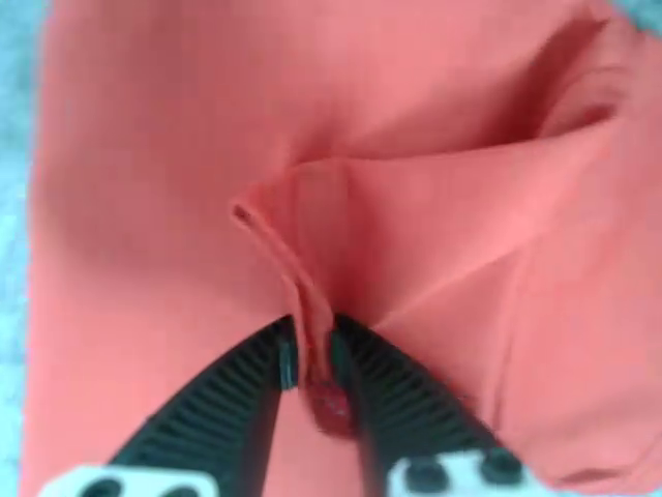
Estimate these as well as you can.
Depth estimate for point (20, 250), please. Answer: about 5.3 in
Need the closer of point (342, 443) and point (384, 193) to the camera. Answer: point (384, 193)
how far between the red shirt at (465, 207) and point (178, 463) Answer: about 3.2 in
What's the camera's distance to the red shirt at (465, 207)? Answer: about 4.4 in
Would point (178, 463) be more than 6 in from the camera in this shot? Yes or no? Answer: no
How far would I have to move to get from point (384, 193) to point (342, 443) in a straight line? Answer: about 3.0 in
